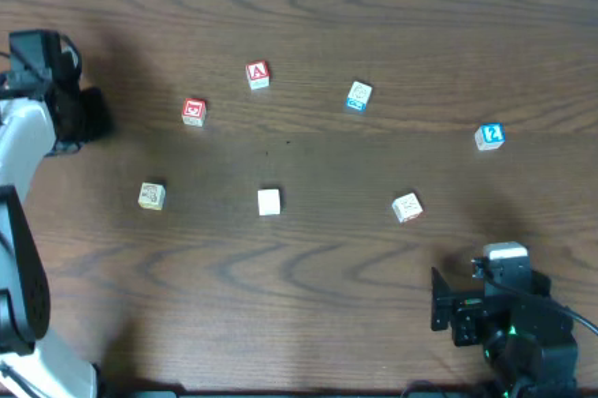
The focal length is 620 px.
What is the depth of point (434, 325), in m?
0.767
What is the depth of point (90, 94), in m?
0.830
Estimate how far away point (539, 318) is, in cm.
61.0
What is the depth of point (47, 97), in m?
0.645
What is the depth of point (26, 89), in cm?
65.5
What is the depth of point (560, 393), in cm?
61.3
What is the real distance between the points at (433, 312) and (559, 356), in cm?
18.3
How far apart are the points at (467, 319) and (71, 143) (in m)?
0.549
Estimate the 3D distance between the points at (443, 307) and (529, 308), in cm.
13.4
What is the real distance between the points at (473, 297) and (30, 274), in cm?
48.8
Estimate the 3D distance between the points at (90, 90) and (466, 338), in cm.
57.1
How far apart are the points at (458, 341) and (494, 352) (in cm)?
5.9
